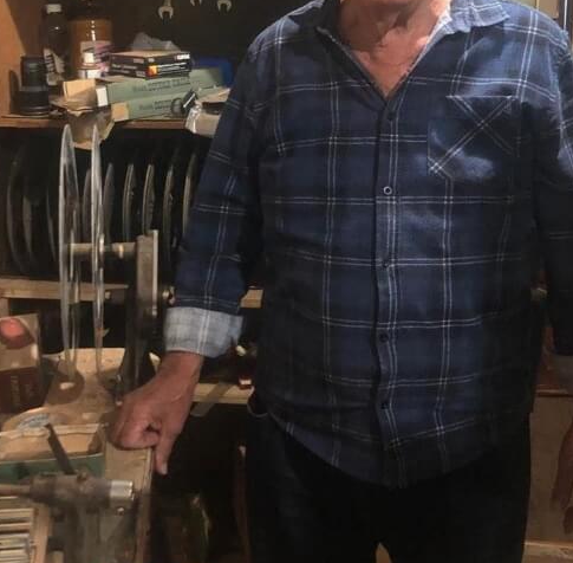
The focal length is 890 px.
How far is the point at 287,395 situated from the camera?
1260 mm

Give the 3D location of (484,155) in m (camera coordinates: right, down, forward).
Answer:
(0.26, -0.16, 1.16)

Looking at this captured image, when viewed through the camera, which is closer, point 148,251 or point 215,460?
point 148,251

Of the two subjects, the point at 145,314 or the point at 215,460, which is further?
the point at 215,460

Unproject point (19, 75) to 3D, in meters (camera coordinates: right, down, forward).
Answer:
(-0.65, -0.50, 2.12)

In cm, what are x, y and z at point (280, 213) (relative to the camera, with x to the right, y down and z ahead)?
(-1, -9, 122)

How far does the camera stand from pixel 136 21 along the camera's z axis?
2.38 m

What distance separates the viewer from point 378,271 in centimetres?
116

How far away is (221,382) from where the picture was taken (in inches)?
86.7

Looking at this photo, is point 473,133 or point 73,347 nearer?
point 473,133

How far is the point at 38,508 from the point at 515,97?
0.79 metres

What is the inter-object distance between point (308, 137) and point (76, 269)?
0.53m

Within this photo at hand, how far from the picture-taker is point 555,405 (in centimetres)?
333

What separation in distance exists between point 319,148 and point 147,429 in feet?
1.48

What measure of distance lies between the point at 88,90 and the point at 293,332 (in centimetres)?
100

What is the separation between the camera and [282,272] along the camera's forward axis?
4.11 feet

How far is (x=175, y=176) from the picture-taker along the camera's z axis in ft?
6.98

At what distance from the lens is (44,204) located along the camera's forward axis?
2157mm

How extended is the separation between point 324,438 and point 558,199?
17.6 inches

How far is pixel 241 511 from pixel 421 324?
4.24ft

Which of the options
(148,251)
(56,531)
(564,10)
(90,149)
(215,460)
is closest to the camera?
(56,531)

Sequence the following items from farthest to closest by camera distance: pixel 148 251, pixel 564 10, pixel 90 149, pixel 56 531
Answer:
1. pixel 564 10
2. pixel 90 149
3. pixel 148 251
4. pixel 56 531

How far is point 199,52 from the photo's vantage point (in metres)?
2.42
